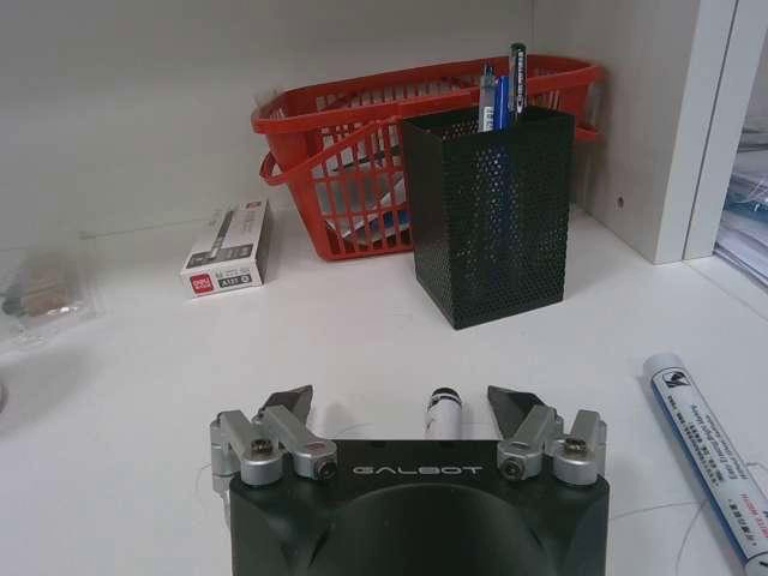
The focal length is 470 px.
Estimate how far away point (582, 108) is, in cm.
32.3
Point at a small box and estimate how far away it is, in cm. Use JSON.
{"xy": [226, 246], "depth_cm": 37.7}
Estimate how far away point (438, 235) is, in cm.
26.1
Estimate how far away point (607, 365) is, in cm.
23.2
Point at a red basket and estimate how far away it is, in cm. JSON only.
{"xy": [361, 144], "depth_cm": 31.6}
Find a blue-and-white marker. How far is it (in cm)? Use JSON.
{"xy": [708, 450], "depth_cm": 16.8}
